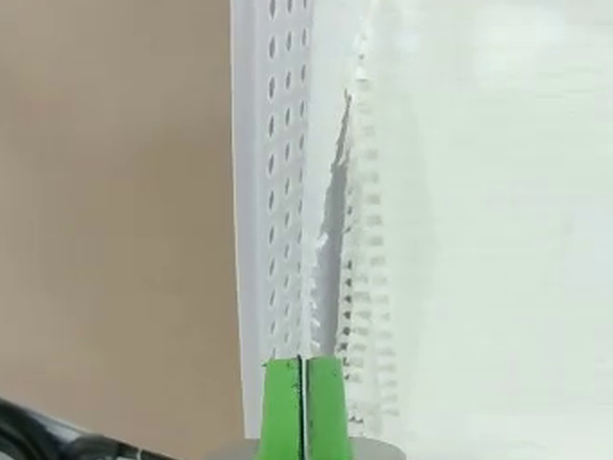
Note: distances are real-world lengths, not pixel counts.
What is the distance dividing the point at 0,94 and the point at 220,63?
126 millimetres

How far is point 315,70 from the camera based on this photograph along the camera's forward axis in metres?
0.220

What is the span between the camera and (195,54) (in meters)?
0.260

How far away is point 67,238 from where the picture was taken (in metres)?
0.322

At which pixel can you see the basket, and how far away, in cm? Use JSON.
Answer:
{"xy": [257, 128], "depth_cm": 18.7}

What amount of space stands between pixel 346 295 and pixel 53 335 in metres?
0.186

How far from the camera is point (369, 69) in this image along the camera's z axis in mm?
232

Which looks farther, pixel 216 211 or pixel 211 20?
pixel 216 211

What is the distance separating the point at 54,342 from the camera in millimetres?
360

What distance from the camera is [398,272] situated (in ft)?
0.868

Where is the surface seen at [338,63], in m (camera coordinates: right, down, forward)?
(0.011, -0.059, 0.228)

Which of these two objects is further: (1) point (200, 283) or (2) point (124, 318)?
(2) point (124, 318)

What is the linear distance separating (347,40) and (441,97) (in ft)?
0.130

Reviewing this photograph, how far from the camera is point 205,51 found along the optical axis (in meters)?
0.257

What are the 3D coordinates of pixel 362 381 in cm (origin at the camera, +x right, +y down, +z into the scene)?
(2.5, 6.8, 28.9)

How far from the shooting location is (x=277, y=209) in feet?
0.701

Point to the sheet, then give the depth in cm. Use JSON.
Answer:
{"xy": [326, 150], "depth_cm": 24.6}

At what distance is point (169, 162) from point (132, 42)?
5.6 cm
